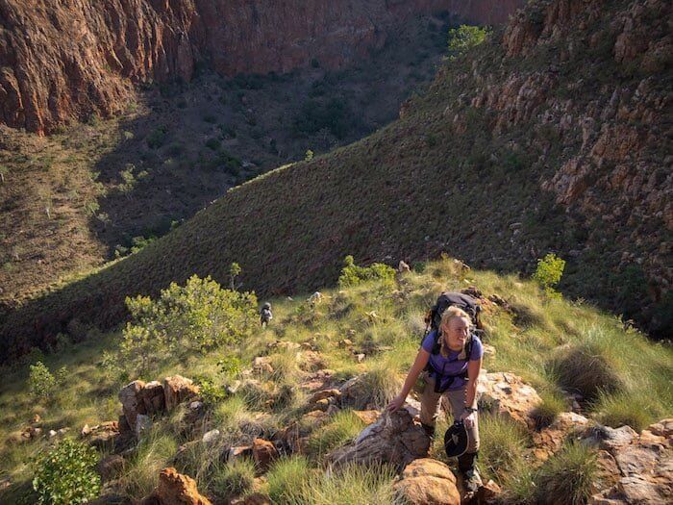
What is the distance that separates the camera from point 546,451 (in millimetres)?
3418

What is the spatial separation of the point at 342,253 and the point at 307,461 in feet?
44.7

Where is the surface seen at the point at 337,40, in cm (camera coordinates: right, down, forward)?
(19, -2782, 5509)

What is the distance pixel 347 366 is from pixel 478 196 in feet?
35.8

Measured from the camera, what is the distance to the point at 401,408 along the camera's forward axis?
368 centimetres

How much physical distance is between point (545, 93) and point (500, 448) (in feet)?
49.2

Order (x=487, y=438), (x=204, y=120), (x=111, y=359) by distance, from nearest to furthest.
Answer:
1. (x=487, y=438)
2. (x=111, y=359)
3. (x=204, y=120)

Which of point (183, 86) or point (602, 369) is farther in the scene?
point (183, 86)

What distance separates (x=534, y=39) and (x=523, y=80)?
2462mm

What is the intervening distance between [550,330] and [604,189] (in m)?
7.02

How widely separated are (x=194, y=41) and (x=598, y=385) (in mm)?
55402

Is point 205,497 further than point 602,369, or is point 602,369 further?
point 602,369

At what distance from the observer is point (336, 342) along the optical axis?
7.18 m

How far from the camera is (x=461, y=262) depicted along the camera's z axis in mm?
11797

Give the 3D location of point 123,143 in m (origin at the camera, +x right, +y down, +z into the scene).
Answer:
(-19.02, -9.70, 37.41)

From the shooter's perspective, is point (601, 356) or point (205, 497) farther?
point (601, 356)

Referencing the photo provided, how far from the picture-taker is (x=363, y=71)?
54.2m

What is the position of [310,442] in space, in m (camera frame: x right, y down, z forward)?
(-0.26, 1.84, 4.04)

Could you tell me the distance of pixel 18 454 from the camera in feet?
26.5

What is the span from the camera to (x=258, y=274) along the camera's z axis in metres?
19.3

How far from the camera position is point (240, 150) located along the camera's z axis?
4231 centimetres

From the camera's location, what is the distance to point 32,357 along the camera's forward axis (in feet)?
65.4

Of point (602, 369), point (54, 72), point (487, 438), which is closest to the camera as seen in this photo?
point (487, 438)
